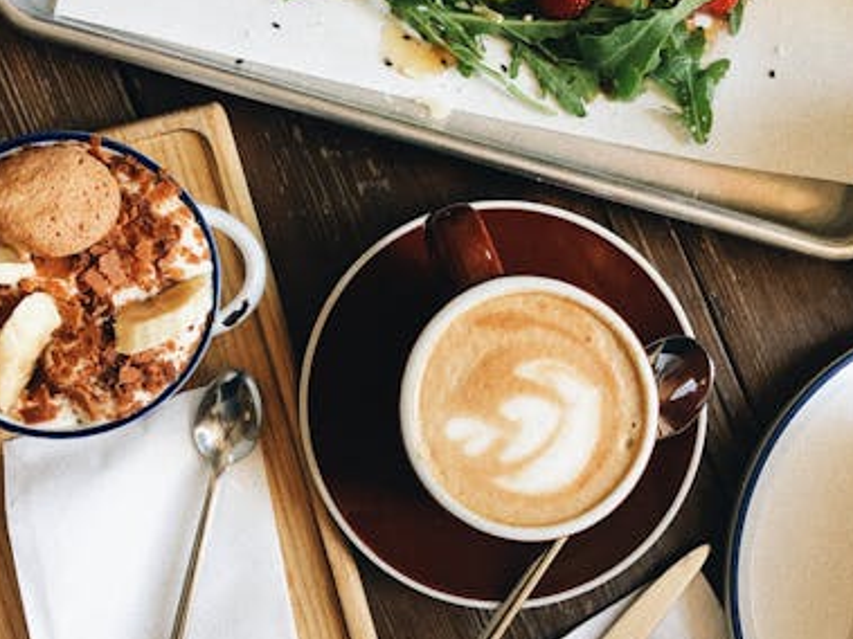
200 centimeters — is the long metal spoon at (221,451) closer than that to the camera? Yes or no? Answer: yes
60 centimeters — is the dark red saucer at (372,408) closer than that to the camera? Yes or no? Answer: no
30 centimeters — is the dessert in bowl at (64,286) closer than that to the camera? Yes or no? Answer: no
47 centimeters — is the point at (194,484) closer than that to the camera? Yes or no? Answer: no
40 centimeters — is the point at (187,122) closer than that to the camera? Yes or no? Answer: no
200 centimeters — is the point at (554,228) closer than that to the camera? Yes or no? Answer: yes
